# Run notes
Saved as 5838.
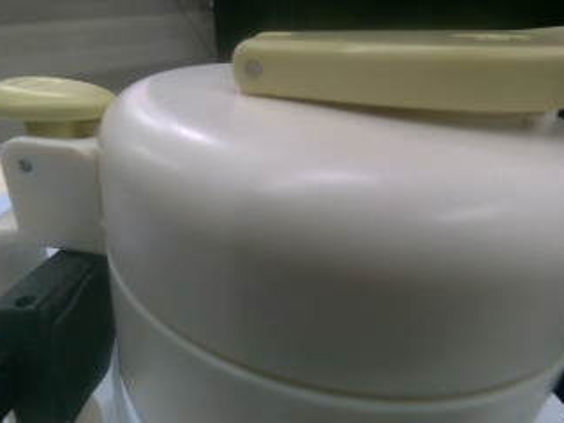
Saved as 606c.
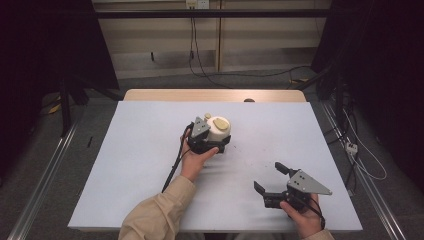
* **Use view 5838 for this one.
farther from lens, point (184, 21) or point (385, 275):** point (184, 21)
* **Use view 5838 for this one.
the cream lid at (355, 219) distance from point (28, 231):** 6 centimeters
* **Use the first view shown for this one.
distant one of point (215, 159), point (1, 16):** point (1, 16)
